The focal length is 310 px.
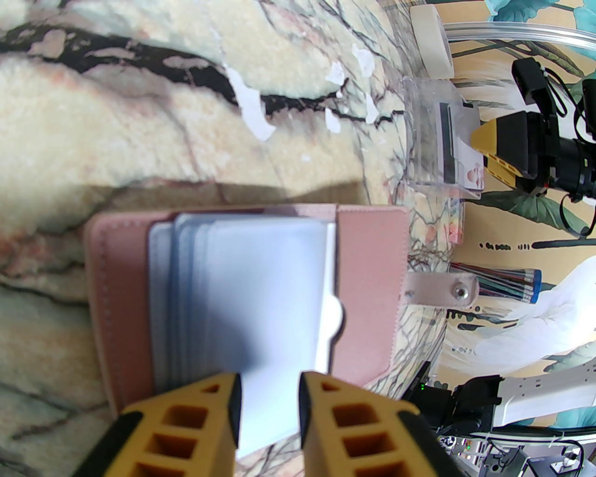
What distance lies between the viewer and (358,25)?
0.561 feet

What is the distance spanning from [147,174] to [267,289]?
0.049m

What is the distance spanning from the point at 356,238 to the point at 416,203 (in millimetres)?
175

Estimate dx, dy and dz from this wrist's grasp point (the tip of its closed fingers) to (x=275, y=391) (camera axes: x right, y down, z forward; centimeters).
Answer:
(0.7, 1.4, 1.2)

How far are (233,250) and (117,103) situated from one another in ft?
0.167

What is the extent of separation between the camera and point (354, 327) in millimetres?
142

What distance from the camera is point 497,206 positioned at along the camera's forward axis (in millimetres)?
547

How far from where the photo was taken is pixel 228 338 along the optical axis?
3.44 inches

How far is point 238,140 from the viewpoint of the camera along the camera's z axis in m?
0.101

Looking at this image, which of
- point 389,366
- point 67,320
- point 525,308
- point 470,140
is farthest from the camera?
point 525,308

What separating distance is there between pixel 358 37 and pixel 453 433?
18.57 inches

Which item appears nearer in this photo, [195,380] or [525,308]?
[195,380]

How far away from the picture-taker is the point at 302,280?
106 millimetres

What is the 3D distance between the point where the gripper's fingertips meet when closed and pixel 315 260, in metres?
0.045

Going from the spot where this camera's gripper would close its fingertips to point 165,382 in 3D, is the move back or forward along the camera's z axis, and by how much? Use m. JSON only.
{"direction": "back", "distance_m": 0.018}

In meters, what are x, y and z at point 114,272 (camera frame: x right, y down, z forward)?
(-0.036, 0.010, 0.065)

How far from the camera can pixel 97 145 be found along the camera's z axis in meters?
0.065

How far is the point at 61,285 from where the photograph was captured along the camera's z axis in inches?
2.37

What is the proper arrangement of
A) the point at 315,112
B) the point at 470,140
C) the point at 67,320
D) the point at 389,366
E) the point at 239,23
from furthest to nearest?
the point at 470,140
the point at 389,366
the point at 315,112
the point at 239,23
the point at 67,320

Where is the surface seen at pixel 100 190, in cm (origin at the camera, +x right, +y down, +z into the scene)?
(-4.1, -1.0, 6.7)

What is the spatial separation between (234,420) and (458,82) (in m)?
0.806

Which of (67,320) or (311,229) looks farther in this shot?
(311,229)

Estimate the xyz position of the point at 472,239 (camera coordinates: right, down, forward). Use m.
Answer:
(0.460, 0.022, 0.590)

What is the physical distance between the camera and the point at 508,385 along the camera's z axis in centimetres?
27.3

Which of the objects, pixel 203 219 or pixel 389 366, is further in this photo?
pixel 389 366

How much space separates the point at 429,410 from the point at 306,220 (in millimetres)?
399

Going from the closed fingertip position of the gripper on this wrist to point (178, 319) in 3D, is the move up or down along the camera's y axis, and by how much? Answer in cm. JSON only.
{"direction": "up", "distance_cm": 2.3}
